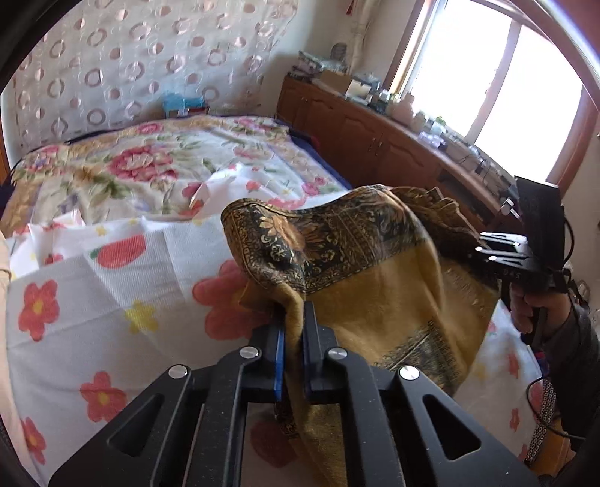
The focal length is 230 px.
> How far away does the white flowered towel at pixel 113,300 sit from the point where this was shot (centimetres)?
About 12 centimetres.
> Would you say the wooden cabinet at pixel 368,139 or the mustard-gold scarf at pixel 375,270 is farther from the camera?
The wooden cabinet.
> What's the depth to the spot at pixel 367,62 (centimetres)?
About 127 centimetres.
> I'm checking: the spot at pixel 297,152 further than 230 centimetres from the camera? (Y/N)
N.
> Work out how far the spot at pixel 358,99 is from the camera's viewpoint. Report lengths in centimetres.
About 124 centimetres.
